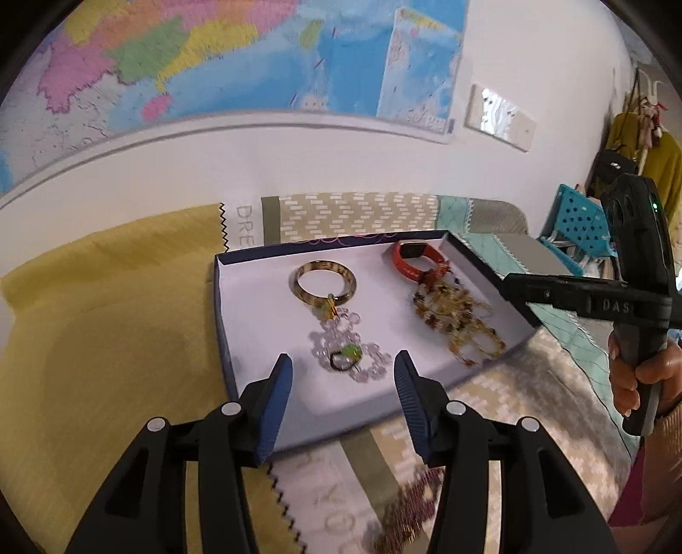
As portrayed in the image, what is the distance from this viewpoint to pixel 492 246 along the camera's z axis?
15.37 inches

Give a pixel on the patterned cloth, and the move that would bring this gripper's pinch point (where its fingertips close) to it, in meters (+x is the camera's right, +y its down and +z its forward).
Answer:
(354, 213), offset (0.018, -0.149, 0.226)

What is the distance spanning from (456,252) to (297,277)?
21.6 cm

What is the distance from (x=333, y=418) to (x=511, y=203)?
662 millimetres

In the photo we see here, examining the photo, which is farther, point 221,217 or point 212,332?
point 221,217

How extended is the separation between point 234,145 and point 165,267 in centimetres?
16.3

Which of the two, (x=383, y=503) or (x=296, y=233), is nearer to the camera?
(x=383, y=503)

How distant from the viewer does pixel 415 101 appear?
0.960ft

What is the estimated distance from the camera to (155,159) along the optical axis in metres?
0.21

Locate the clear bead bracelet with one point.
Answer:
(341, 341)

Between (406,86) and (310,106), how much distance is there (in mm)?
144

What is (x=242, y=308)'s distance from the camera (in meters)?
0.22

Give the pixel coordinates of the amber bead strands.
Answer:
(458, 320)

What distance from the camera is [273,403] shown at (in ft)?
0.28

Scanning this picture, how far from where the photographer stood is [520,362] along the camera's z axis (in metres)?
0.22

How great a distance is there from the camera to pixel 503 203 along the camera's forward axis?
1.643 ft

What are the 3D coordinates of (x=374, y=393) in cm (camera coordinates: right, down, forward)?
(2.4, 7.3, 18.2)

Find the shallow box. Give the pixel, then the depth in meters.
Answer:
[239, 324], 0.209 meters

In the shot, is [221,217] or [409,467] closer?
[409,467]

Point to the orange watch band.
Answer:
[416,260]

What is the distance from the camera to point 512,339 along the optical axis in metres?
0.24

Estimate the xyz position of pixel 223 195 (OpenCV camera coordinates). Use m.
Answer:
(-0.148, -0.123, 0.285)

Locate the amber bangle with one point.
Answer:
(326,284)
